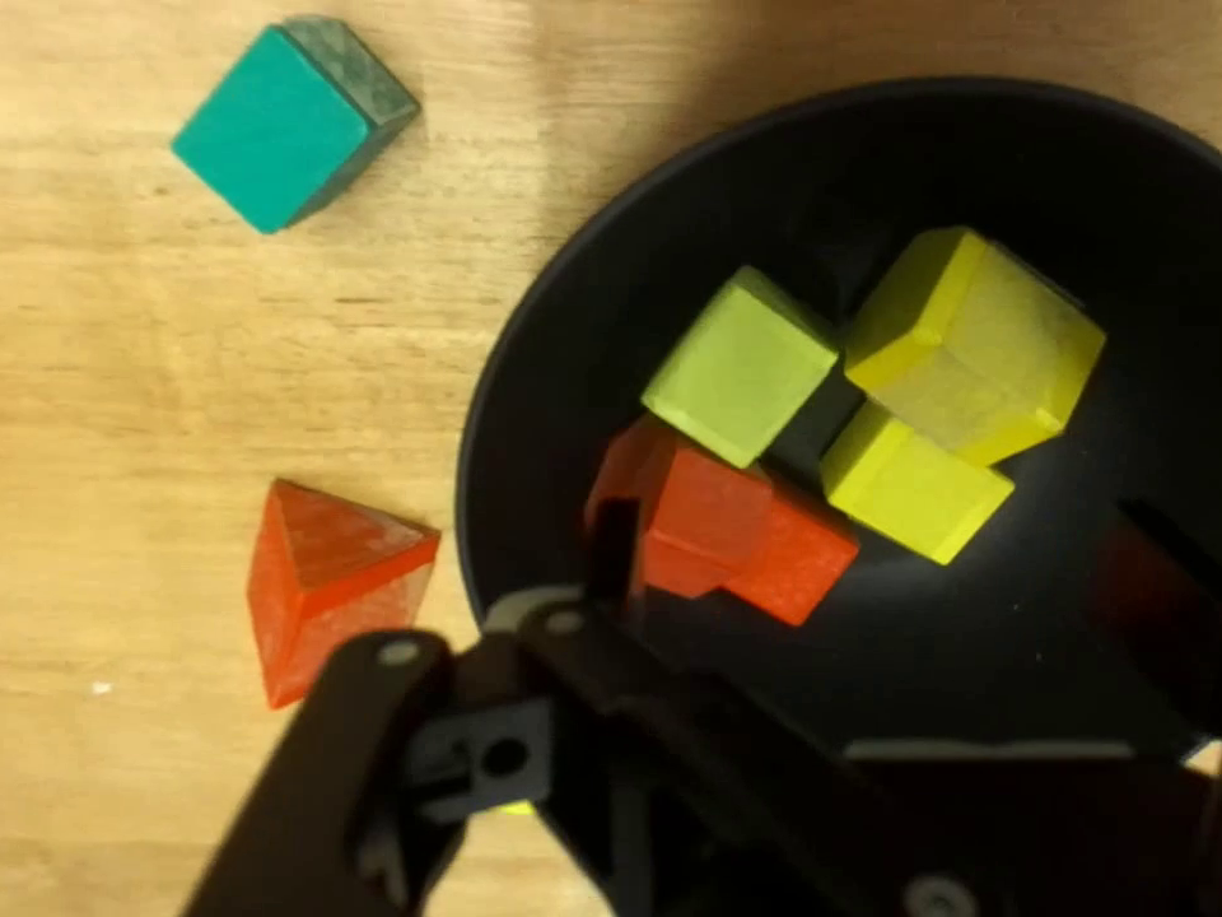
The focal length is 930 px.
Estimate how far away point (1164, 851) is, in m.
0.082
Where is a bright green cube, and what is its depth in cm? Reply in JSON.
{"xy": [274, 127], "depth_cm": 17.3}
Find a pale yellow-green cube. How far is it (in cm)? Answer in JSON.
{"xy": [740, 371], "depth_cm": 19.9}
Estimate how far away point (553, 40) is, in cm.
19.7
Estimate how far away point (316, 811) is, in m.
0.084
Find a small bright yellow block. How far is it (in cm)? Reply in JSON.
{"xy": [914, 493], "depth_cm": 22.0}
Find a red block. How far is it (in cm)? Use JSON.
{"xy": [704, 517], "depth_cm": 20.8}
